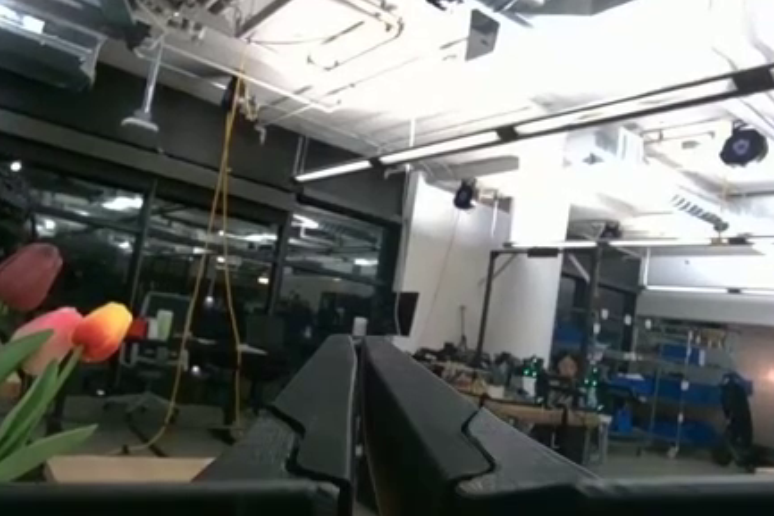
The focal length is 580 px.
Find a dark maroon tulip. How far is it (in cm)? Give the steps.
Location: (22, 279)
Endpoints: (3, 300), (55, 249)
Size in pixels = √((55 − 3)² + (300 − 249)²) = 73 px
Physical size ≈ 4.6 cm
Distance from the camera = focal length × physical size ÷ size in pixels = 580 × 4.6 ÷ 73 = 36.5 cm
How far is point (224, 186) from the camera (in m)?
4.91
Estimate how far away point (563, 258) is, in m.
4.92
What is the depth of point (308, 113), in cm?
467.6
